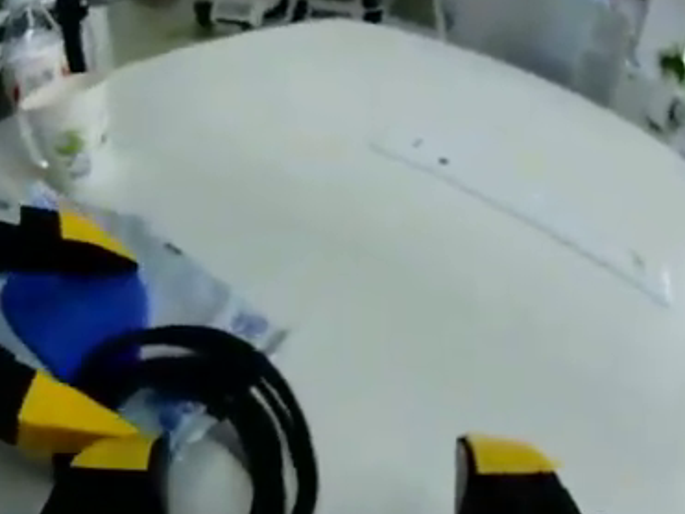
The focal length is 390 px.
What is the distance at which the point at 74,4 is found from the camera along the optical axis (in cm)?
43.8

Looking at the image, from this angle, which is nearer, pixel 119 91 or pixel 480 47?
pixel 119 91

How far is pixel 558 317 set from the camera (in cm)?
21.6

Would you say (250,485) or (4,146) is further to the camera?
(4,146)

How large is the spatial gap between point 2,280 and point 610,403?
0.368 meters

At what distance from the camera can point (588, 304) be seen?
8.96 inches

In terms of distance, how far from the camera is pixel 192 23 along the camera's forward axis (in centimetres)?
365.9

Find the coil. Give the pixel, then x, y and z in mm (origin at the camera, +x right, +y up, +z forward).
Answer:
(240,426), at (-36, -62, 131)

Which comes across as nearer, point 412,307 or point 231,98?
point 412,307

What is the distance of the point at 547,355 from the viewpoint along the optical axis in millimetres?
194

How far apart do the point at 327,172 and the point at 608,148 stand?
0.441 meters

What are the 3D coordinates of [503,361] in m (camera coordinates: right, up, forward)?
(0.085, -0.054, 0.189)

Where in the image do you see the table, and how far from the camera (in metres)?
[473,280], 0.231 metres

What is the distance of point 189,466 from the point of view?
13.3 centimetres

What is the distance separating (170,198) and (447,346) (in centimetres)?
20.6

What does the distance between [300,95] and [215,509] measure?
0.408m

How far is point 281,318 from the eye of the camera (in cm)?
19.4

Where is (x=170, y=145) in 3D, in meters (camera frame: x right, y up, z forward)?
(-0.150, 0.101, 0.314)

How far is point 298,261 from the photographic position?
8.86 inches
